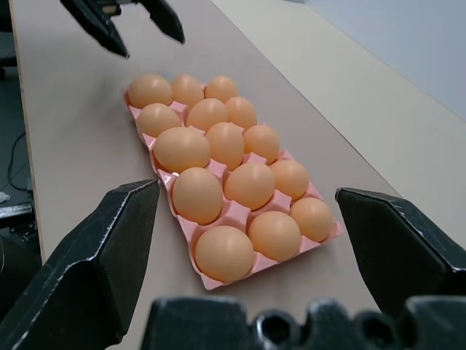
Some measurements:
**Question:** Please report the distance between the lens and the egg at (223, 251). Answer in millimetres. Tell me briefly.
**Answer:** The camera is 195 millimeters from the egg at (223, 251).

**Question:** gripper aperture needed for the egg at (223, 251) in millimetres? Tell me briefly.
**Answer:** The egg at (223, 251): about 41 millimeters.

